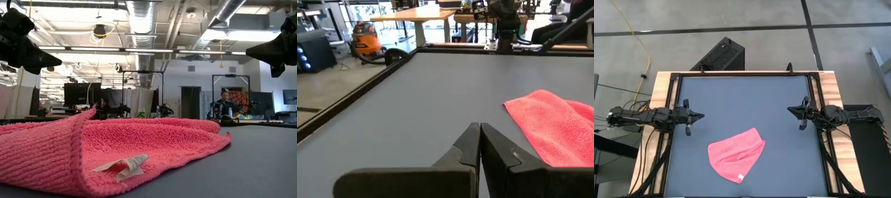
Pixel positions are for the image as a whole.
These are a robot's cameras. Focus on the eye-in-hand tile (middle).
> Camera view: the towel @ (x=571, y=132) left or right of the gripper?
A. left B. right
B
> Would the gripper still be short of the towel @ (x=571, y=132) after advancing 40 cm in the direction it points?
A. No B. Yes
A
